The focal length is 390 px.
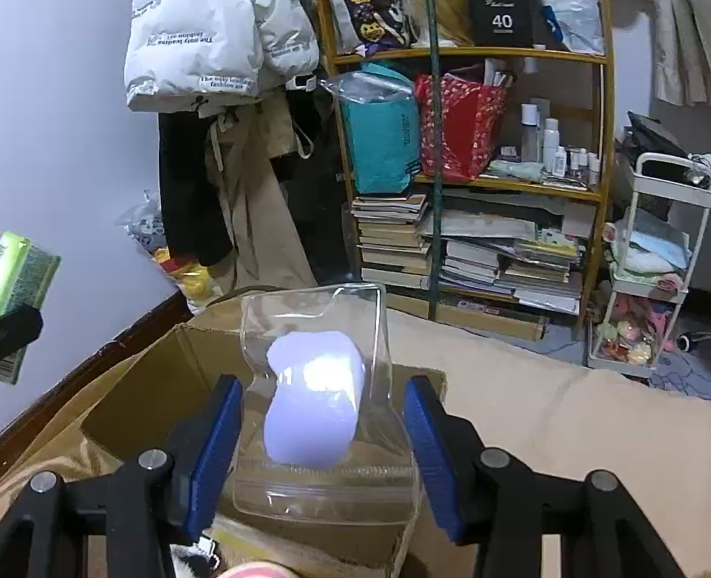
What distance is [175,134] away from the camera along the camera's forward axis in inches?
34.43

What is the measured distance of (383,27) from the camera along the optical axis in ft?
2.60

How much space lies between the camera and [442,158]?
34.78 inches

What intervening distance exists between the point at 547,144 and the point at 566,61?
0.28m

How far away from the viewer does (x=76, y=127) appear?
0.84 metres

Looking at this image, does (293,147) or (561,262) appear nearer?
(561,262)

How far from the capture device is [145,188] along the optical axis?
107.7cm

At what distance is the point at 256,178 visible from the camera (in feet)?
3.33

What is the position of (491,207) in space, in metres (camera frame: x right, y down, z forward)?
(0.365, -0.215, 0.972)

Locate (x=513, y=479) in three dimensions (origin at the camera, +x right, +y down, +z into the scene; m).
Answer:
(0.032, 0.038, 0.067)

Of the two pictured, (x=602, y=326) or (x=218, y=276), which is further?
(x=218, y=276)

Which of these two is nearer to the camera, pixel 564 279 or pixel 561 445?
pixel 561 445

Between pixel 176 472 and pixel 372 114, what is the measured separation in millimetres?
894

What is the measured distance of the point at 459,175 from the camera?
89.9cm

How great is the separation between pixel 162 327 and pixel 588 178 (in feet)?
4.60

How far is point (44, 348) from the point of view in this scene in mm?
882

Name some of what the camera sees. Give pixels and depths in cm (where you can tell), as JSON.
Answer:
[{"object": "clear zip bag", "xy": [326, 434]}, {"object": "beige patterned rug", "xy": [610, 459], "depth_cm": 28.2}, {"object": "box", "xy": [137, 389], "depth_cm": 28.6}]

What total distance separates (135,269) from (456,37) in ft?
3.83
